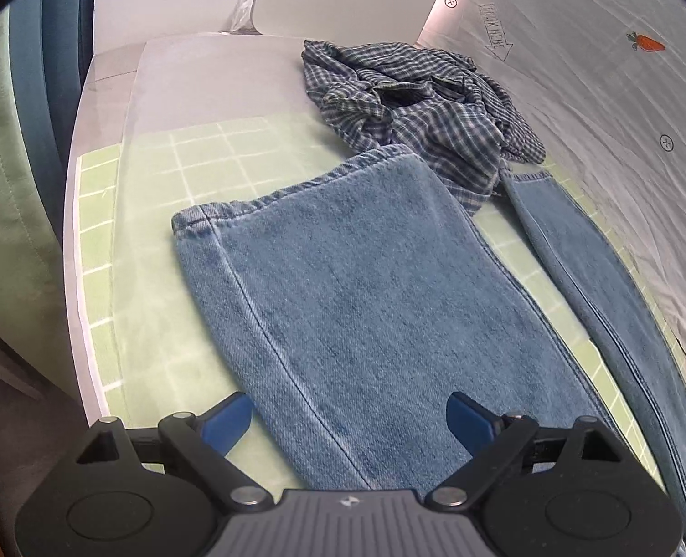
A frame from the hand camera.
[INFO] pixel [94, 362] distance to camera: 14 cm
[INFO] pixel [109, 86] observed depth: 30 cm
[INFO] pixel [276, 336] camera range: 18 cm
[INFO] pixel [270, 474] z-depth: 14 cm
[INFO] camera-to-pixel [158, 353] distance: 16 cm
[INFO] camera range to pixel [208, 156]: 26 cm
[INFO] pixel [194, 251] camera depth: 19 cm
